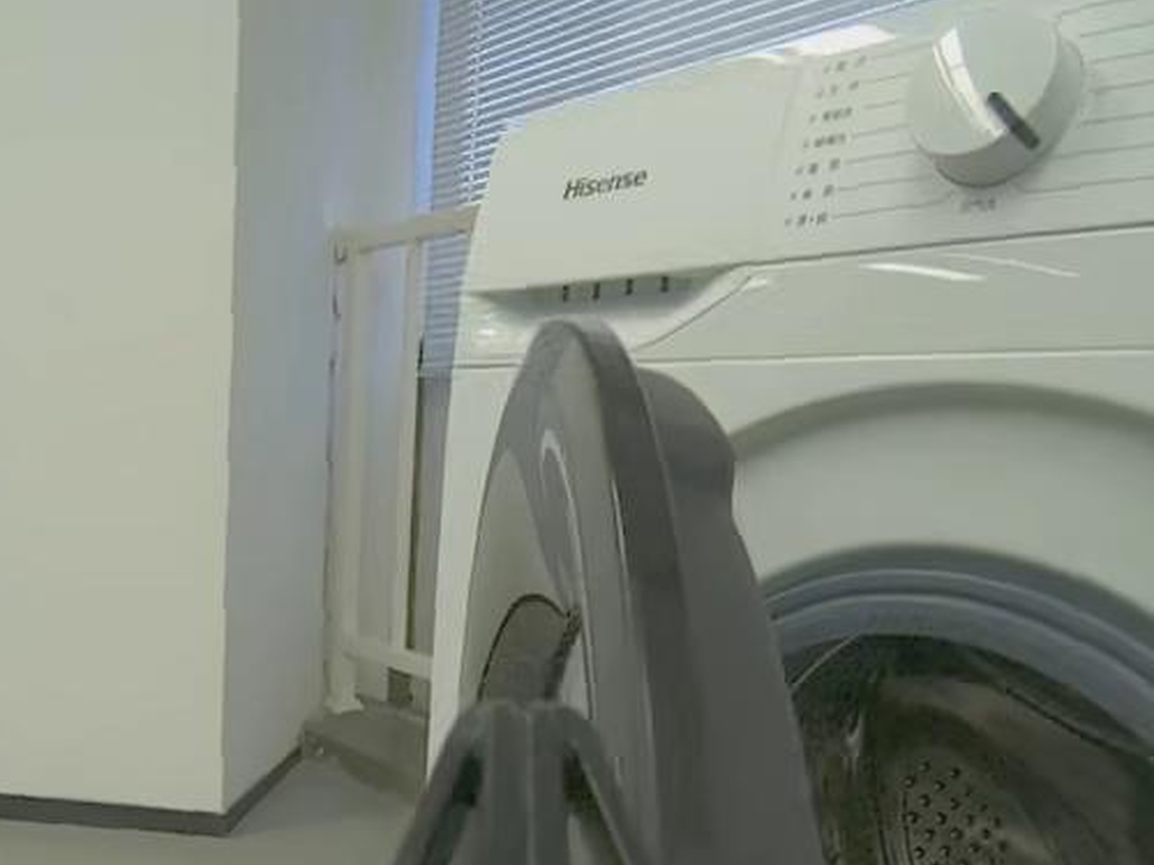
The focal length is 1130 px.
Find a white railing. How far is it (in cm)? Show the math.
Position in the image: (381, 307)
Endpoints: (356, 707), (405, 220)
Size in the image = √((405 − 356)² + (707 − 220)²) = 489 px
True size ≈ 88.3 cm
Depth = focal length × true size / size in the image = 1130 × 88.3 / 489 = 204.0 cm
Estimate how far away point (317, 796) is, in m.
1.933
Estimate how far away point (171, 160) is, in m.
1.650
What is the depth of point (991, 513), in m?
0.380
